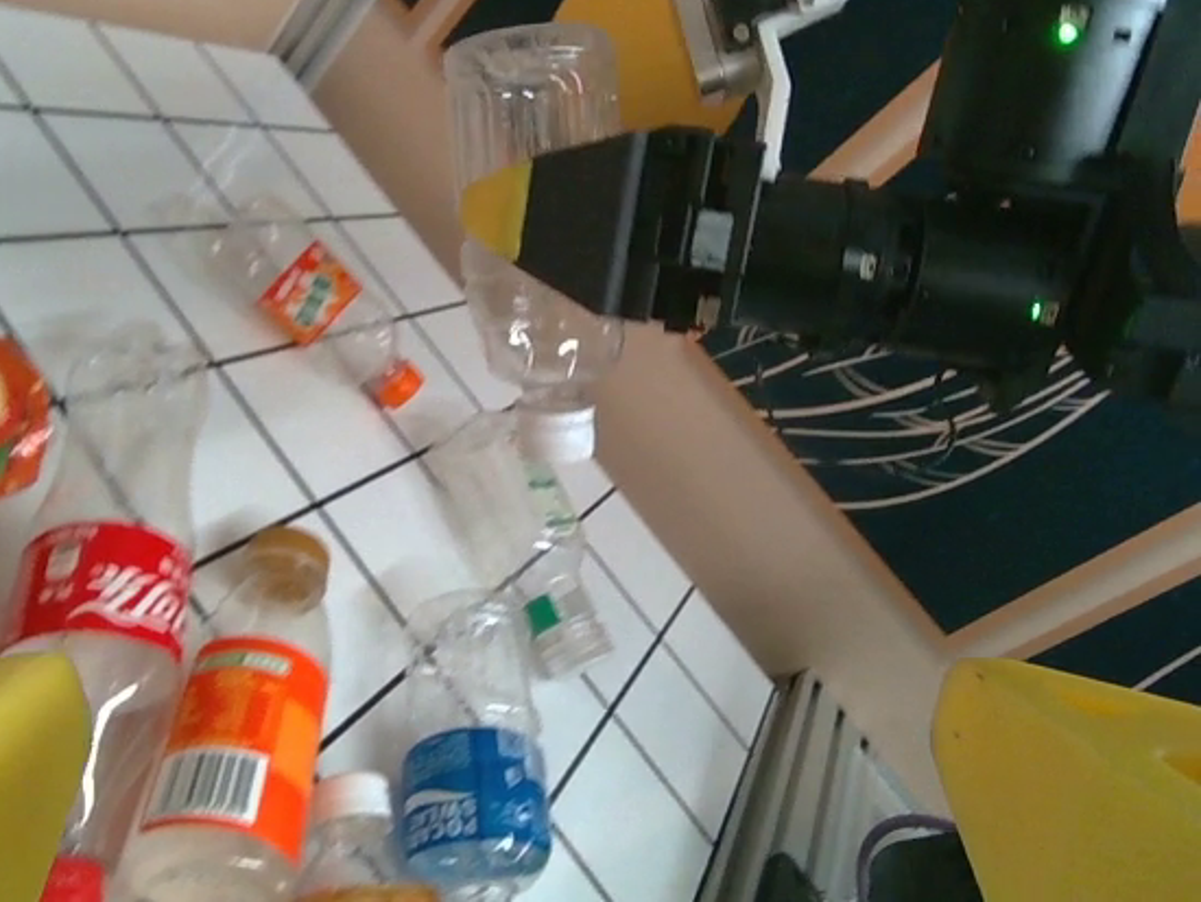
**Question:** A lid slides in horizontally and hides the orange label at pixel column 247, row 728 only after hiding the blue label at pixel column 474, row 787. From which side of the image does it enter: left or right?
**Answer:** Right

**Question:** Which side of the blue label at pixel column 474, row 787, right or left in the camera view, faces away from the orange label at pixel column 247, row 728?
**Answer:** Right

